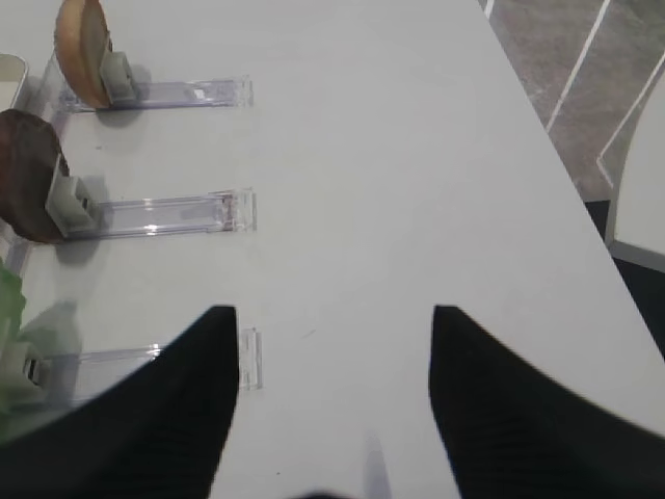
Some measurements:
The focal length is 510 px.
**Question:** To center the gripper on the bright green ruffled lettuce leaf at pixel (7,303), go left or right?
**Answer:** Left, that's it.

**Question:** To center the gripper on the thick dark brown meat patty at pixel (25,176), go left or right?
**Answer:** Left, that's it.

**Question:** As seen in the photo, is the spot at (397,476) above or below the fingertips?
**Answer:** The spot at (397,476) appears below the fingertips in the photo.

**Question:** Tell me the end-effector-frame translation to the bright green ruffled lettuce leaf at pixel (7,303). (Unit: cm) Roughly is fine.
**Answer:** Move 19 centimeters to the left, 8 centimeters down and 16 centimeters forward.

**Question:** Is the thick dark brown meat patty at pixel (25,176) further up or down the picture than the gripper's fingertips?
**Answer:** In the picture, the thick dark brown meat patty at pixel (25,176) appears further up.

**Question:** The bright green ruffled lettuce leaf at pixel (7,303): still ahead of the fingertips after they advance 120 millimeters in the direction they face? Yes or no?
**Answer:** Yes.

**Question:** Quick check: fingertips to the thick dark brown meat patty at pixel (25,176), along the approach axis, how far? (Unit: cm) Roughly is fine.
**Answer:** Roughly 22 centimeters ahead of the tips.

